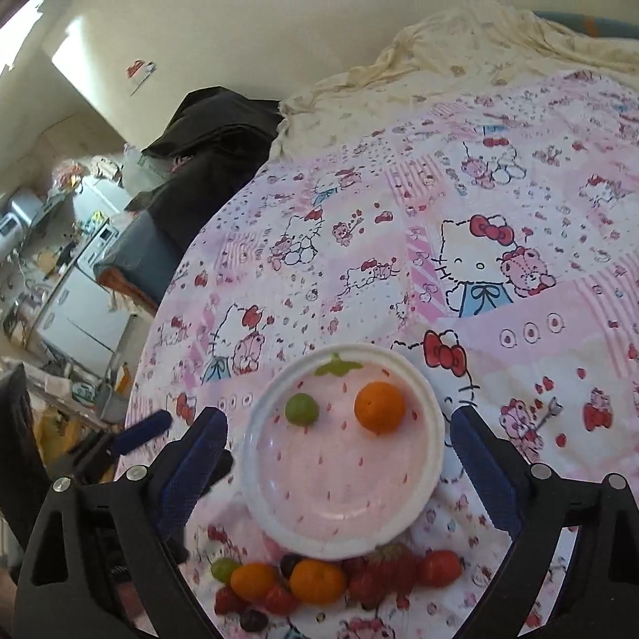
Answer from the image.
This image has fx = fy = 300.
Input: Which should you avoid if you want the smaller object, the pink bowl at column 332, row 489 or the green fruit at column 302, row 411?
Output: the pink bowl
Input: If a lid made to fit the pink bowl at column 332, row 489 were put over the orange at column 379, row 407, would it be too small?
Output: no
